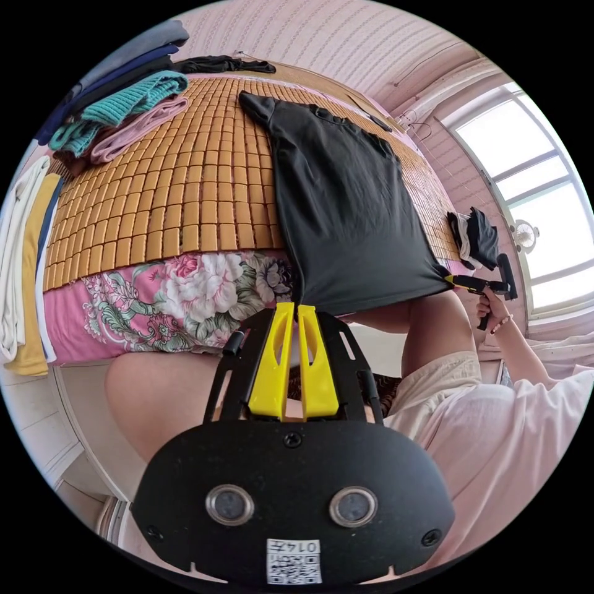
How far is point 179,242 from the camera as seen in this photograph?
0.623 feet

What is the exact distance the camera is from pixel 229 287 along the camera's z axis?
218 mm

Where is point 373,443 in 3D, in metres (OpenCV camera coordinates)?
(0.024, 0.046, 0.043)

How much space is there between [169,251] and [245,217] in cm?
12.2

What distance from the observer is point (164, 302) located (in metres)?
0.18

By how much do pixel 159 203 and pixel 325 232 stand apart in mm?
276

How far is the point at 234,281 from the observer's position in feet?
0.72

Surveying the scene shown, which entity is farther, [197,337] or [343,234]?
[343,234]

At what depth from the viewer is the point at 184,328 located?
19.5 cm

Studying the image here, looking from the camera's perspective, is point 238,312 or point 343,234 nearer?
point 238,312

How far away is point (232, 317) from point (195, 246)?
0.353 feet

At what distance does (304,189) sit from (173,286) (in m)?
0.27

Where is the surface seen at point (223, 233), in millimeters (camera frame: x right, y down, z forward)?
(-107, -98, 217)

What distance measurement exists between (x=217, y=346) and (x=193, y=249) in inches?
5.24

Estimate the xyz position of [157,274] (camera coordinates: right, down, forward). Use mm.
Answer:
(-186, -38, 179)

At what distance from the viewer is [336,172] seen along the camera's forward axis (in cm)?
31.3

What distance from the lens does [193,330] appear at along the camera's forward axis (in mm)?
200

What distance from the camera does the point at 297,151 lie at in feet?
0.92

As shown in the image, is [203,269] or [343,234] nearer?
[203,269]

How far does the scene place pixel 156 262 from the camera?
180mm

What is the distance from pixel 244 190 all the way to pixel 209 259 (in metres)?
0.14
